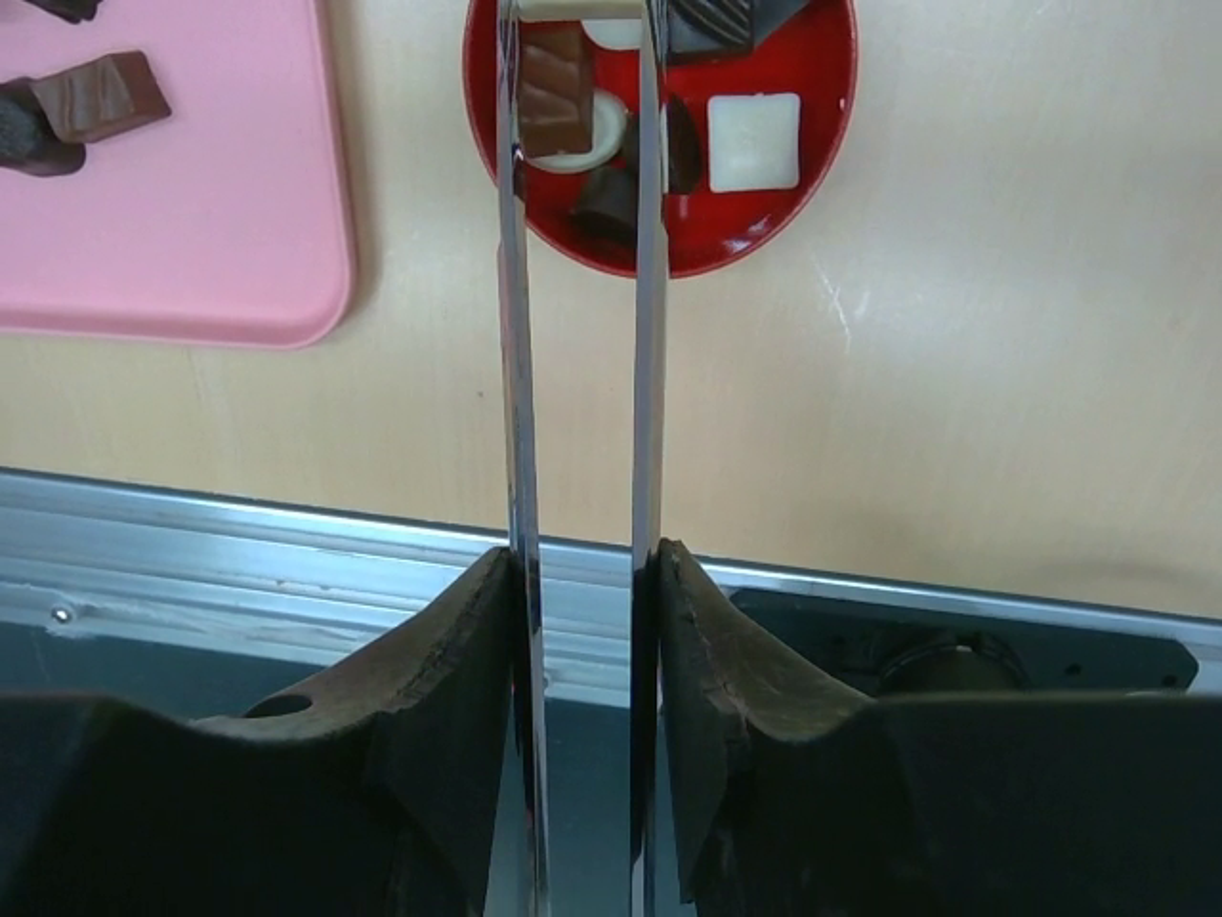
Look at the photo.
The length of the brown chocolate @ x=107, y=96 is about 36 mm.
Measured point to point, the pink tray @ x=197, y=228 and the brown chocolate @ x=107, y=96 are 47 mm apart.
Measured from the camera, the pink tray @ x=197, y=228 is 272 mm away.
